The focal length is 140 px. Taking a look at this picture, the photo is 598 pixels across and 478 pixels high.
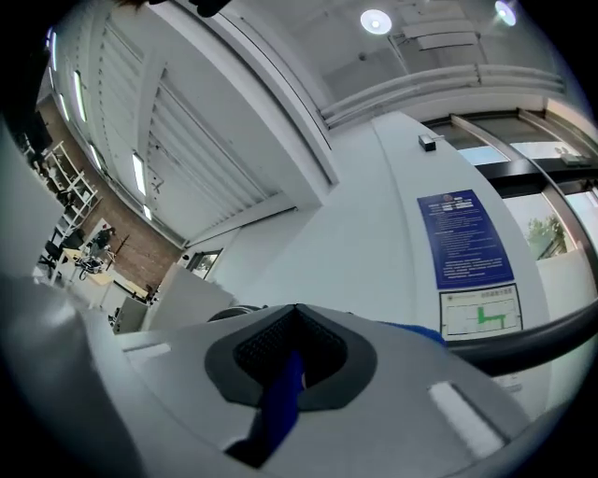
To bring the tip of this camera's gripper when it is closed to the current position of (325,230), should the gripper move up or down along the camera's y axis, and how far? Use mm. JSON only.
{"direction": "up", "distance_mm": 97}

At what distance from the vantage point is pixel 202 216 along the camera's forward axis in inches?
96.69

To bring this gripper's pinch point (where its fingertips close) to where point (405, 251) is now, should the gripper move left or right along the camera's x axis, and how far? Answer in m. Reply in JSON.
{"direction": "right", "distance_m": 0.436}

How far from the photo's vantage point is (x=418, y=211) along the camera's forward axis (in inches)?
20.93

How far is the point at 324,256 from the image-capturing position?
731 millimetres

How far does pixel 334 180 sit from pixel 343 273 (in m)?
0.847

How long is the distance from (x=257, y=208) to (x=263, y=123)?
3.353 feet

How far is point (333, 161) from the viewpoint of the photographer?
1.078 m

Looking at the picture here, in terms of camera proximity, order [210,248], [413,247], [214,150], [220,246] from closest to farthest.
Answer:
[413,247], [214,150], [220,246], [210,248]

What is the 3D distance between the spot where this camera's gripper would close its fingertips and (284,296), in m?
0.667

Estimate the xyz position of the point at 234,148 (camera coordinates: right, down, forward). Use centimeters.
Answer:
(-61.4, -85.8, 117.0)

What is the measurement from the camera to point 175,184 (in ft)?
6.036

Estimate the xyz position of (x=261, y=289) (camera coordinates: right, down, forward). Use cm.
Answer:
(-23.9, 33.8, 85.9)

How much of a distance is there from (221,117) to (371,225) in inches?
45.60

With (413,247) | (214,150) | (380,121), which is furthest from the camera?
(380,121)

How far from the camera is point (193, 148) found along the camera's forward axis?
1.211 metres

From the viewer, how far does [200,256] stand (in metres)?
3.788

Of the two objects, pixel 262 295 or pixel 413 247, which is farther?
pixel 262 295

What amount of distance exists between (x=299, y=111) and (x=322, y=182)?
565 millimetres

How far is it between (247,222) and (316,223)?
1.070 meters

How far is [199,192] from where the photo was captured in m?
1.869

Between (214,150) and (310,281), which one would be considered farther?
(214,150)

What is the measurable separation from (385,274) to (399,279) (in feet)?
0.191

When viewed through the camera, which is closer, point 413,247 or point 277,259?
point 413,247

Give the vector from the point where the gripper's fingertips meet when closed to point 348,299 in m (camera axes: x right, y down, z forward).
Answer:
(0.204, 0.194, 0.412)

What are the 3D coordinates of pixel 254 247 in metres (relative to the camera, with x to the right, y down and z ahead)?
(-0.408, 0.099, 1.279)

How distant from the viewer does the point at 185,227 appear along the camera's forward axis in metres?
3.303
